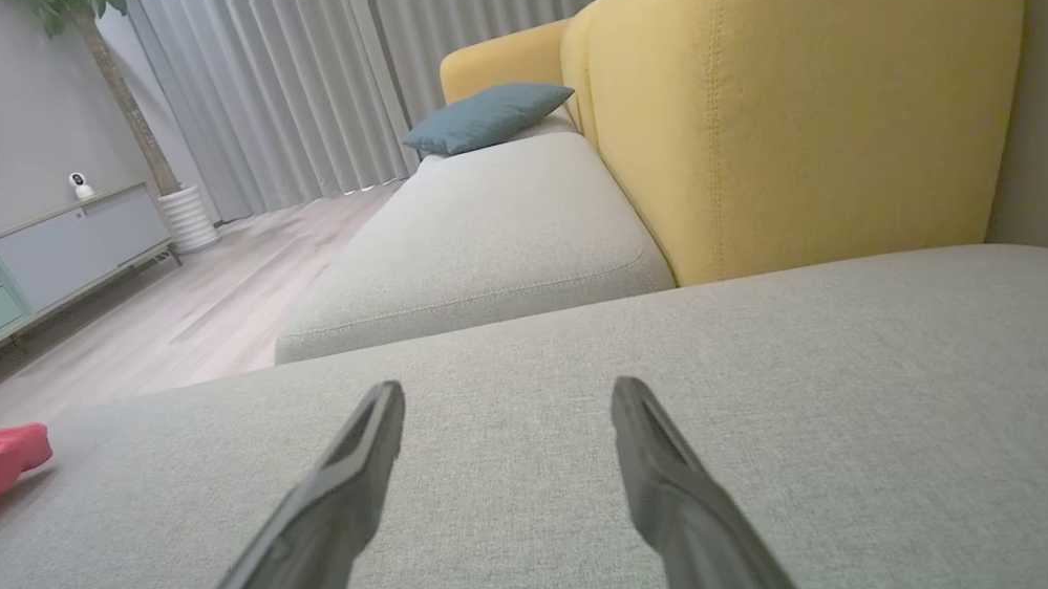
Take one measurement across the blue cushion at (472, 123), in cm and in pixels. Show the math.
True span ≈ 54.3 cm
Edge pixels: (415, 148), (562, 86)
Span in pixels = √((562 − 415)² + (148 − 86)²) = 160 px
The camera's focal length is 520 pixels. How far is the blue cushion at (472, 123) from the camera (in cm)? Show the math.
Distance from the camera = focal length × true span / span in pixels = 520 × 54.3 / 160 = 176.5 cm
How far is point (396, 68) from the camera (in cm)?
346.3
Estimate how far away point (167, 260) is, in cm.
324.0
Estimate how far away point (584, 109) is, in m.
1.632
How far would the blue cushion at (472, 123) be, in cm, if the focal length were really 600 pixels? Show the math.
Distance from the camera = focal length × true span / span in pixels = 600 × 54.3 / 160 = 203.6 cm
